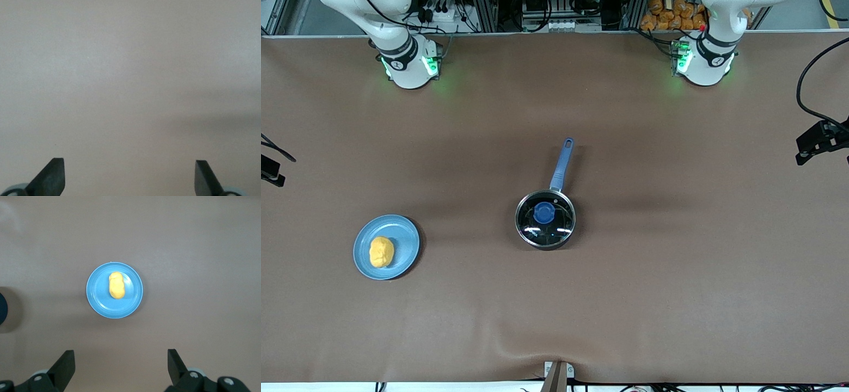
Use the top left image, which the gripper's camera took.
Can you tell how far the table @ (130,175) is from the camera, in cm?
62.6 cm
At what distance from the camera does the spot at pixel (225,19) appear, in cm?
56.5 cm
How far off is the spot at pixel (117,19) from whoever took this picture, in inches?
23.2 in
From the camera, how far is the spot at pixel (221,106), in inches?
23.1 in
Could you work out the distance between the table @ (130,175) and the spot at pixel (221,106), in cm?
31.3 cm
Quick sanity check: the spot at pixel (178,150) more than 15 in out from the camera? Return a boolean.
true
